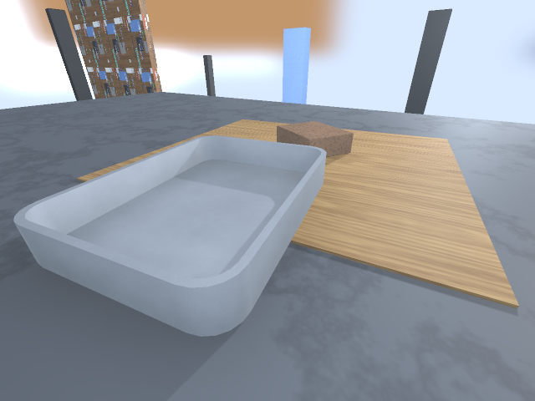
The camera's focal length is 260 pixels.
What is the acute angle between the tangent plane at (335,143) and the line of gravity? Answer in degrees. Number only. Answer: 0
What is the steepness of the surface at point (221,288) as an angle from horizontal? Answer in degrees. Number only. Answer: 90
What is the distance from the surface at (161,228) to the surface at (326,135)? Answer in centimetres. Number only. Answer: 25
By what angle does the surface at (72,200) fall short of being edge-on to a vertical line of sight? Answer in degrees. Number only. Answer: 0
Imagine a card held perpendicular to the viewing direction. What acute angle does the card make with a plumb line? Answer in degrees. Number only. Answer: 29
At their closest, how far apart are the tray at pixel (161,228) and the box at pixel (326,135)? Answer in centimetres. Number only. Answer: 4
